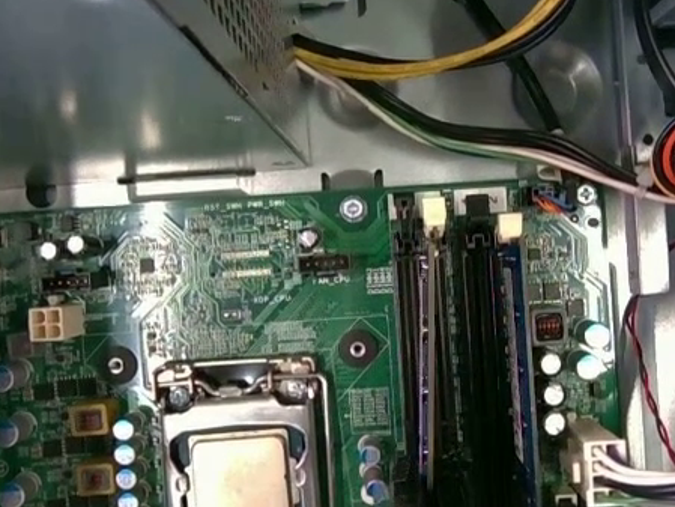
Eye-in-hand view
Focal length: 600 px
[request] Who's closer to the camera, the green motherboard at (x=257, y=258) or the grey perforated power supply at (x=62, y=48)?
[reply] the grey perforated power supply
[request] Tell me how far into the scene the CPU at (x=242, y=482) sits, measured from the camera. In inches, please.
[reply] ~7.2in
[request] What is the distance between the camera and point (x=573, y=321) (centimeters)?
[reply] ~18.0cm
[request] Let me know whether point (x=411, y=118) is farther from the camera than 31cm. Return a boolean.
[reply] false
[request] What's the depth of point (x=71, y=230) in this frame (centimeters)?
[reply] ~19.3cm
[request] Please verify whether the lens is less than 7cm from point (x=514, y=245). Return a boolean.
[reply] false
